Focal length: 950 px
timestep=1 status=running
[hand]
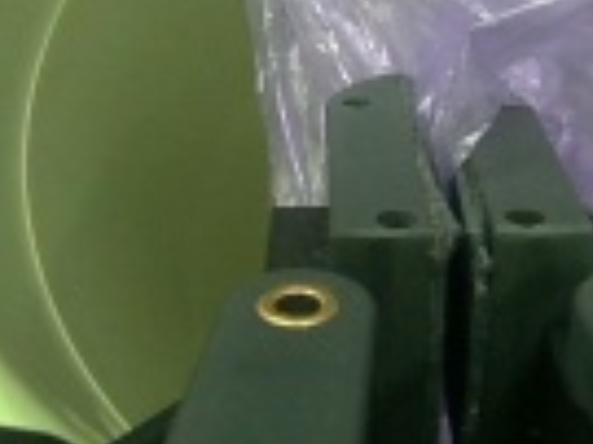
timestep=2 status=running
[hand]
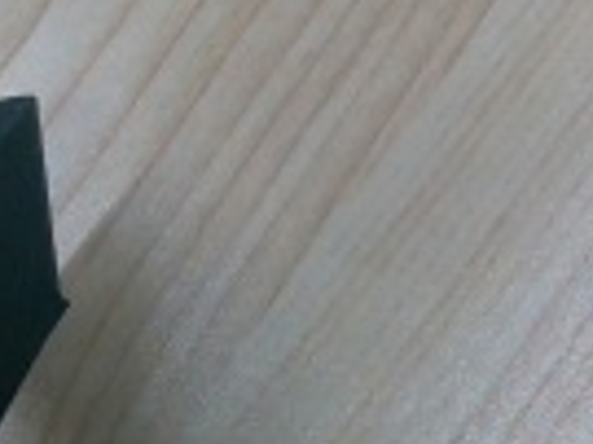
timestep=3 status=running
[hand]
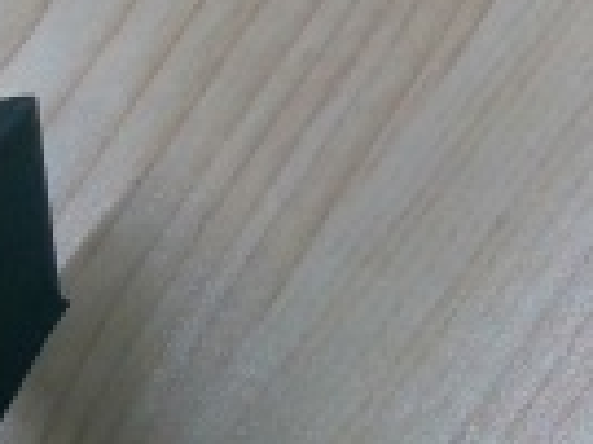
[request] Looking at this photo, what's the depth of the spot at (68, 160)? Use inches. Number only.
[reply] 4.3
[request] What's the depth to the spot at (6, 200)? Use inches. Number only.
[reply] 3.3
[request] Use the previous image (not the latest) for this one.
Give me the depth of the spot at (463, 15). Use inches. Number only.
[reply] 4.5
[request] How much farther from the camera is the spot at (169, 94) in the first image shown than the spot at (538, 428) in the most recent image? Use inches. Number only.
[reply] 4.3
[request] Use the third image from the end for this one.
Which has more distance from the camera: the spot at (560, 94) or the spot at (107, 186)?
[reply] spot at (107, 186)
